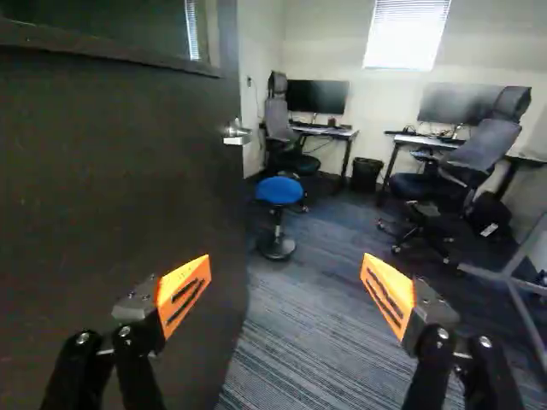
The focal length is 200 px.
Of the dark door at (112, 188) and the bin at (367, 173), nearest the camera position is the dark door.
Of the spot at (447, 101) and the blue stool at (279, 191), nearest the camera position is the blue stool at (279, 191).
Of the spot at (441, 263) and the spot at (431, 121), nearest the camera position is the spot at (441, 263).
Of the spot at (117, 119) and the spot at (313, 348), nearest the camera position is the spot at (117, 119).
